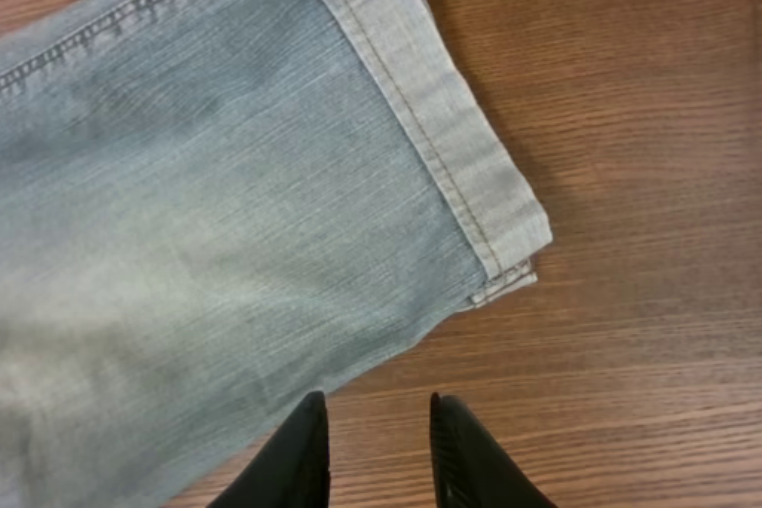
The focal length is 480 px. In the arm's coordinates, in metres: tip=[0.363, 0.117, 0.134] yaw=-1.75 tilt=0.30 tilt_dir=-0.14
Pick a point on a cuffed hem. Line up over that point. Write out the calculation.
Cuffed hem: pixel (373, 2)
Going straight down, the gripper lands at: (396, 271)
Offset right in the picture ~ -0.010 m
Offset up in the picture ~ 0.125 m
Picture right, in the arm's axes = (cos(yaw), sin(yaw)) = (cos(-1.75), sin(-1.75)) = (-0.178, -0.984)
Picture up, in the arm's axes = (-sin(yaw), cos(yaw)) = (0.984, -0.178)
Move = offset right * picture right + offset up * picture up = -0.010 * (-0.178, -0.984) + 0.125 * (0.984, -0.178) = (0.125, -0.012) m
Target = tip + move = (0.363, 0.117) + (0.125, -0.012) = (0.488, 0.105) m
Distance to move = sqrt(0.125**2 + (-0.012)**2) = 0.126 m
Already lined up (within 0.02 m)? 0.126 >= 0.02, so no
